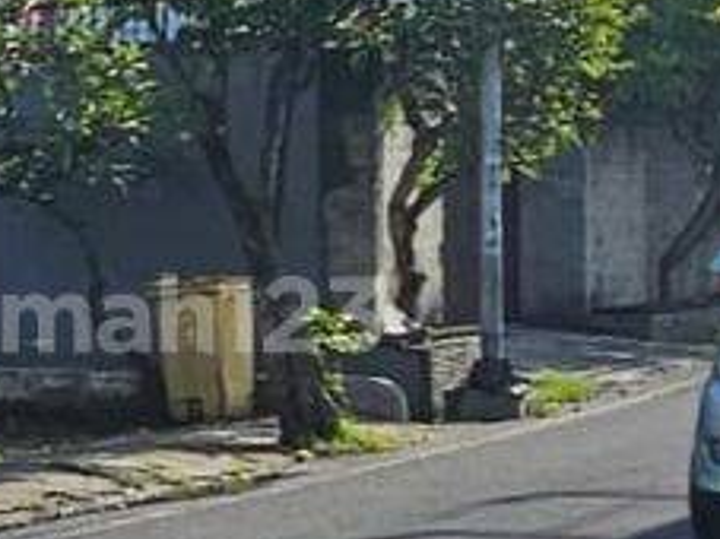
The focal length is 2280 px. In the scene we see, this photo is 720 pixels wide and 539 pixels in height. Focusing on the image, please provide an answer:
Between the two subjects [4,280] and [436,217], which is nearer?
[4,280]

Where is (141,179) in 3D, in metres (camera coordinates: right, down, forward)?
(-1.74, -0.72, 18.19)

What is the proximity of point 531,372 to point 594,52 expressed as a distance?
521 centimetres

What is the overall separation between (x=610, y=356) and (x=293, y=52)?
9.61 m

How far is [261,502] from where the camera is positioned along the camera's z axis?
13123 mm

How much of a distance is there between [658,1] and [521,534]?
15331 millimetres

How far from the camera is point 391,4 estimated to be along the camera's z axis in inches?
643

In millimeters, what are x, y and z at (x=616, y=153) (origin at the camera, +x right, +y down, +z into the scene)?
(3208, -1456, 29459)

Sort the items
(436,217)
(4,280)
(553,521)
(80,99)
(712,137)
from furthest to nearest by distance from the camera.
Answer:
1. (712,137)
2. (436,217)
3. (4,280)
4. (80,99)
5. (553,521)

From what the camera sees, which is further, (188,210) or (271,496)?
(188,210)

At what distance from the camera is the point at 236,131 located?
62.0 feet

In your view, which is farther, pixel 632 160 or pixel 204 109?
pixel 632 160

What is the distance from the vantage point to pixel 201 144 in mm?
17052

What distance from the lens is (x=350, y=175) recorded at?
63.1 feet

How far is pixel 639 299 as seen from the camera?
99.7 feet

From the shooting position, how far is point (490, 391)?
18.7 m

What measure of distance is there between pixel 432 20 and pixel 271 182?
1.92m

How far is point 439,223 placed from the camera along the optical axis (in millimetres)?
23078

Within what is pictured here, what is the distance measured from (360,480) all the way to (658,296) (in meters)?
16.7

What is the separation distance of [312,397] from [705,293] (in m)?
17.0

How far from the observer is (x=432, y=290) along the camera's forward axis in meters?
22.6

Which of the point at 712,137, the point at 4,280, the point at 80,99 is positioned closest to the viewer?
the point at 80,99

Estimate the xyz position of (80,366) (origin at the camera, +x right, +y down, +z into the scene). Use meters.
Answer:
(-2.28, 0.79, 18.65)
